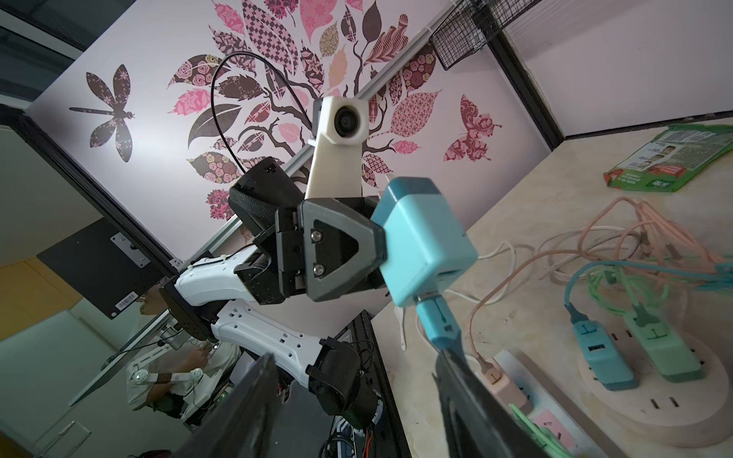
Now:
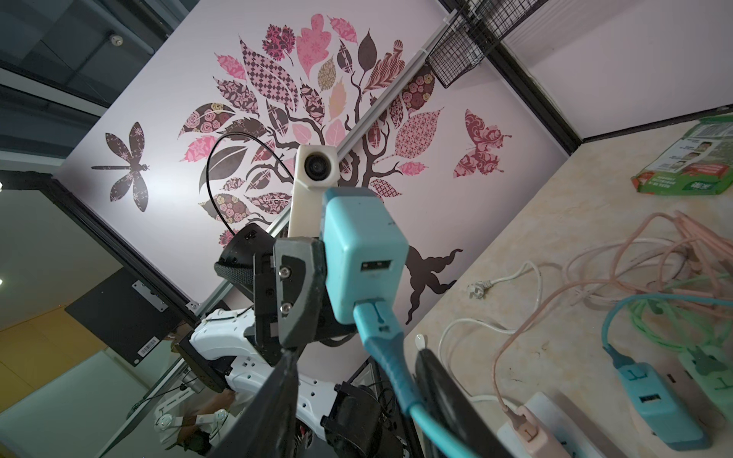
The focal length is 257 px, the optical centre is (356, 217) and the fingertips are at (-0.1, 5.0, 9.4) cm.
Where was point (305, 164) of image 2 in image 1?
[335, 117]
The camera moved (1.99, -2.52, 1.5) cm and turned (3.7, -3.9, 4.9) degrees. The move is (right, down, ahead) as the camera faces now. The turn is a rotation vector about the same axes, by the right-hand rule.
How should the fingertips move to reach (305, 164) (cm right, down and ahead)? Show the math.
Match in image 1: (335, 117)
Lens distortion: small, but non-square pixels can throw off triangulation
Estimated depth ≈ 20.2 cm
Right of the camera ≈ -4.0 cm
Down from the camera ≈ -3.9 cm
From the fingertips = (right, down, depth) - fingertips = (-4.0, -3.9, 20.2) - (-0.1, 5.0, 9.4) = (-3.9, -8.9, 10.8) cm
If I closed now, would that point be between the fingertips? no
